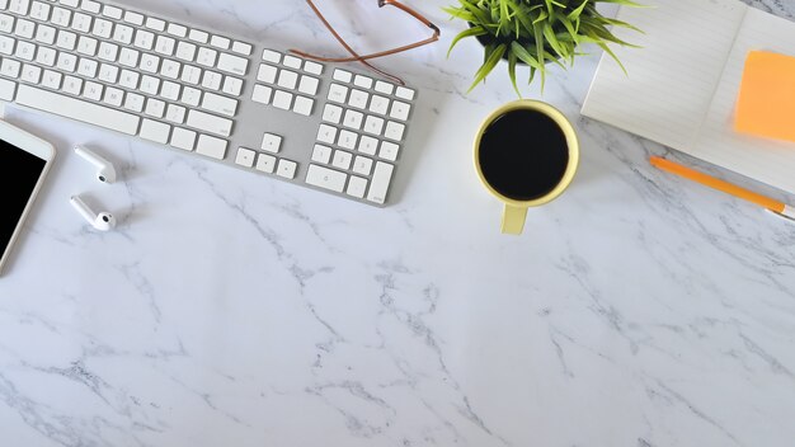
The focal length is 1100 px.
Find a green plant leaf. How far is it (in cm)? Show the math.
Location: (488, 64)
Edges: (469, 92), (503, 43)
Size in pixels = √((503 - 469)² + (92 - 43)²) = 60 px
True size ≈ 5.0 cm
Depth = focal length × true size / size in pixels = 1100 × 5.0 / 60 = 91.7 cm
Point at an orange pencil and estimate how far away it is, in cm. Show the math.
Location: (723, 187)
Edges: (649, 159), (794, 213)
Size in pixels = √((794 - 649)² + (213 - 159)²) = 155 px
True size ≈ 13.8 cm
Depth = focal length × true size / size in pixels = 1100 × 13.8 / 155 = 97.9 cm
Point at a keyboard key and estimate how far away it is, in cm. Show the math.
Location: (78, 109)
Edges: (18, 93), (137, 126)
Size in pixels = √((137 - 18)² + (126 - 93)²) = 123 px
True size ≈ 11.0 cm
Depth = focal length × true size / size in pixels = 1100 × 11.0 / 123 = 98.4 cm
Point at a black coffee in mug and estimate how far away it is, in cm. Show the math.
Location: (523, 154)
Edges: (507, 112), (540, 196)
Size in pixels = √((540 - 507)² + (196 - 112)²) = 90 px
True size ≈ 7.8 cm
Depth = focal length × true size / size in pixels = 1100 × 7.8 / 90 = 95.3 cm
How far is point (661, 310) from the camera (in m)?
0.99
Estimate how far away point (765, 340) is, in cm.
99.2
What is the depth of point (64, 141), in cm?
98.7
